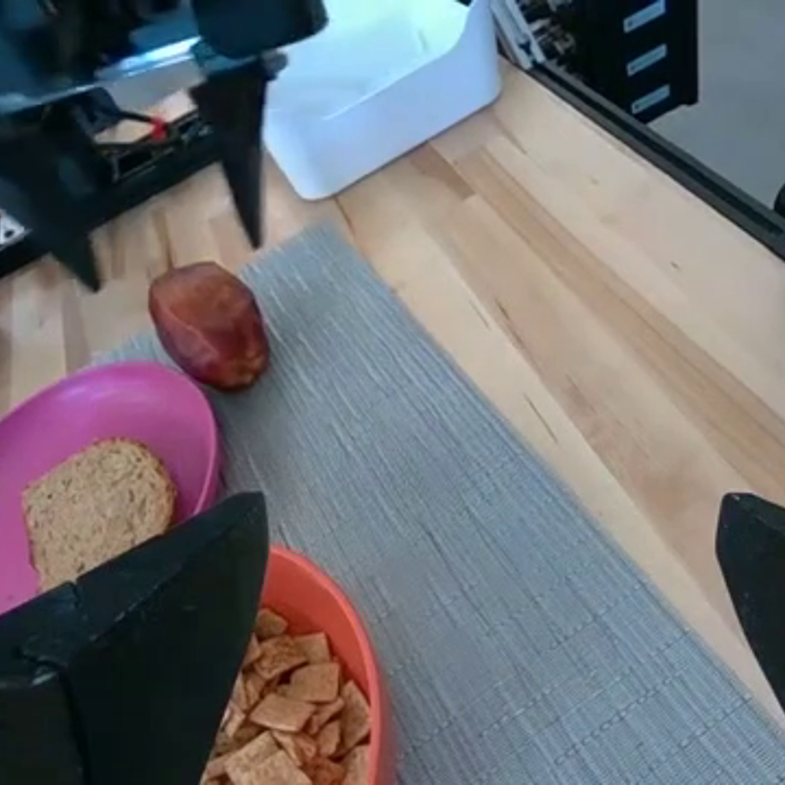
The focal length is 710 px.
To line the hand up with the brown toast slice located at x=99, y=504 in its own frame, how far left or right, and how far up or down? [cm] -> left 18.8, down 12.5
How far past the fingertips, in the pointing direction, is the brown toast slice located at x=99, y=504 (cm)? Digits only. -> 23.6
